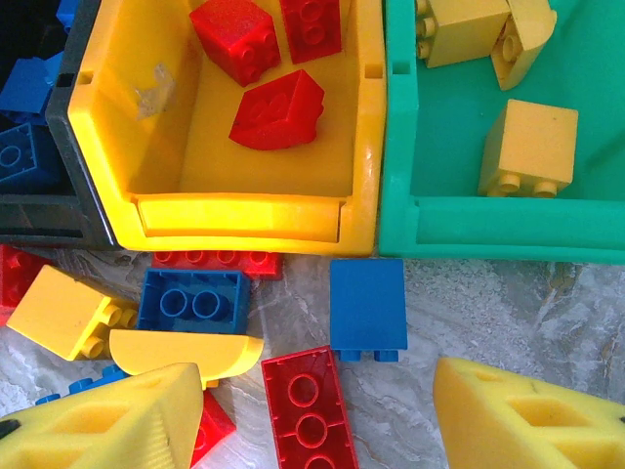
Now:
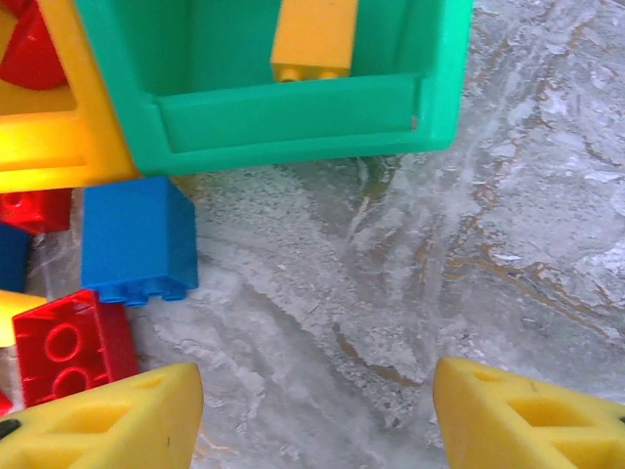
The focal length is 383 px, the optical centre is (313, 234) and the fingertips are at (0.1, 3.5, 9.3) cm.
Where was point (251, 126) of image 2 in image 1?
[488, 230]
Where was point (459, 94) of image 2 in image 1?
out of view
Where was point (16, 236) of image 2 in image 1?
[246, 284]
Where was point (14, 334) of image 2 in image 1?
[263, 376]
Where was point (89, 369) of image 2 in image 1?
[324, 416]
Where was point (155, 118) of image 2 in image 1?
[414, 216]
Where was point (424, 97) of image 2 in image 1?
out of view
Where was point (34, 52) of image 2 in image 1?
[282, 128]
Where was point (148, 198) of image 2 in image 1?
[388, 278]
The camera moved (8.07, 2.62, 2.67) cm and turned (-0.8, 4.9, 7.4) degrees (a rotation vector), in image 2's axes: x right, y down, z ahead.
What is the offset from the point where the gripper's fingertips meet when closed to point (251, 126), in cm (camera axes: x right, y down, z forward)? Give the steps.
Same point in image 1: (488, 230)
Lens distortion: small
Without the rotation = (488, 230) rotated by (0.8, -4.9, -7.4) degrees = (448, 205)
Shift in x = 448 - 251 = 197 px
Pixels from centre = 448 - 313 = 135 px
Depth = (focal length × move right - pixels from centre × move ahead) / shift = (383 × 8.07 - 135 × 2.67) / 197 = (3090.81 - 360.45) / 197 = 2730.36 / 197 = 13.9 cm
Right of the camera = (x - centre x) × depth / focal length = (251 - 313) × 13.9 / 383 = -2.3 cm
Down from the camera = (y - centre y) × depth / focal length = (126 - 234) × 13.9 / 383 = -3.9 cm
Offset = (right, down, depth) - fingertips = (-2.3, -3.9, 13.9) - (0.1, 3.5, 9.3) = (-2.4, -7.4, 4.6) cm
If I closed now, would that point be between the fingertips? no
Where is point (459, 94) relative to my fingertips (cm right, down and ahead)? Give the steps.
Same point in image 1: out of view, so can't triangulate
Depth ≈ 13.2 cm
Right of the camera = (x - centre x) × depth / focal length = (459 - 313) × 13.2 / 383 = 5.0 cm
Down from the camera = (y - centre y) × depth / focal length = (94 - 234) × 13.2 / 383 = -4.8 cm
Offset = (right, down, depth) - fingertips = (5.0, -4.8, 13.2) - (0.1, 3.5, 9.3) = (4.9, -8.3, 3.9) cm
If I closed now, would that point be between the fingertips? no
